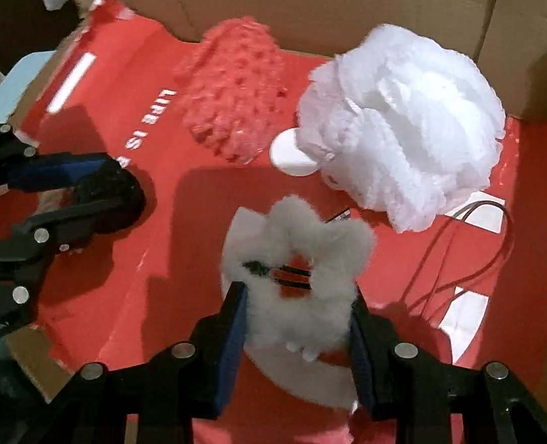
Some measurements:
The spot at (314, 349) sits 10.3 cm from the camera.
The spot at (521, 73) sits 11.5 cm from the camera.
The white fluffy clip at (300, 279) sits 12.1 cm from the camera.
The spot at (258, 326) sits 11.1 cm from the camera.
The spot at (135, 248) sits 17.1 cm from the camera.
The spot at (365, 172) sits 12.0 cm from the camera.
